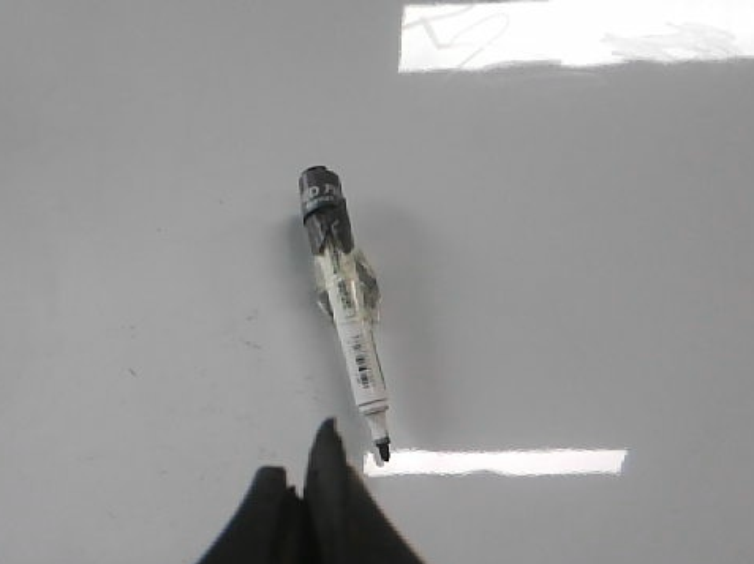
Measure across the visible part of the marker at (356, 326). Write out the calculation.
Real size: about 13.7 cm
Endpoints: (316, 165), (390, 460)
Size in the image = sqrt((390 - 316)^2 + (460 - 165)^2) = 304 px
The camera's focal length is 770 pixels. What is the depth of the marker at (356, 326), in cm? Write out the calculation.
Depth = focal length * real size / size in the image = 770 * 13.7 / 304 = 34.7 cm
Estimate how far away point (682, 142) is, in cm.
38.7
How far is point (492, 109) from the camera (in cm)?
39.1
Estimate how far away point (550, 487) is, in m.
0.350
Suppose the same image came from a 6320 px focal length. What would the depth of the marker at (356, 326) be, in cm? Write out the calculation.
Depth = focal length * real size / size in the image = 6320 * 13.7 / 304 = 284.8 cm
